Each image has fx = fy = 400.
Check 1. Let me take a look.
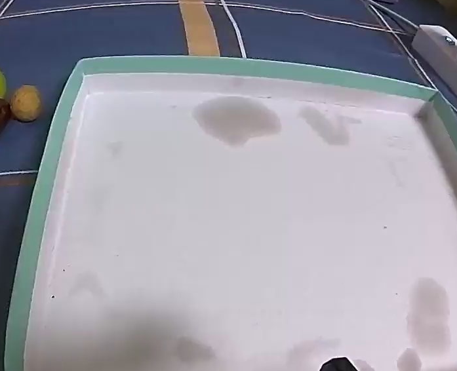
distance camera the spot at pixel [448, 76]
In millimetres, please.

The distance between the lens and the spot at pixel [448, 76] is 367 millimeters.

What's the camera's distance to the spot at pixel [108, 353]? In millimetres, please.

Seen from the camera, the spot at pixel [108, 353] lies at a depth of 169 millimeters.

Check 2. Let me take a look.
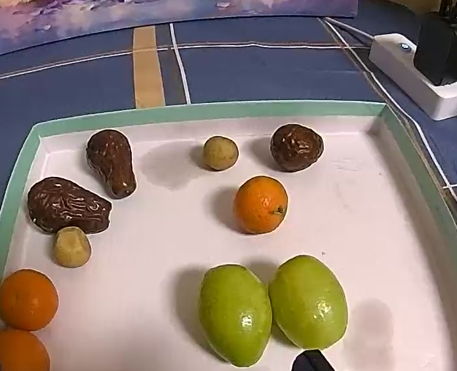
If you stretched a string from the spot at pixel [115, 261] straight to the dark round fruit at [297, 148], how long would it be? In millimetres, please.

The real-world distance between the spot at pixel [115, 261] and the dark round fruit at [297, 148] is approximately 142 millimeters.

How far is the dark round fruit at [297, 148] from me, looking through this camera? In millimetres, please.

The dark round fruit at [297, 148] has a depth from the camera of 273 millimeters.

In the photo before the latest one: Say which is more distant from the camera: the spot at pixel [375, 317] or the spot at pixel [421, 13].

Seen from the camera, of the spot at pixel [375, 317] and the spot at pixel [421, 13] the further one is the spot at pixel [421, 13].

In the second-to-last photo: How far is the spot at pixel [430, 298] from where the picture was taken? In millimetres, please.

The distance from the camera to the spot at pixel [430, 298] is 213 millimeters.

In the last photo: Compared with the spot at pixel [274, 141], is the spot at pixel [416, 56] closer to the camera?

No.

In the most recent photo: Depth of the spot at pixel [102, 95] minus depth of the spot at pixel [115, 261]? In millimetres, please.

The offset in depth of the spot at pixel [102, 95] relative to the spot at pixel [115, 261] is 112 millimeters.

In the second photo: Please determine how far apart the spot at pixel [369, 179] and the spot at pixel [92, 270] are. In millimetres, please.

The segment joining the spot at pixel [369, 179] and the spot at pixel [92, 270] has a length of 207 millimeters.

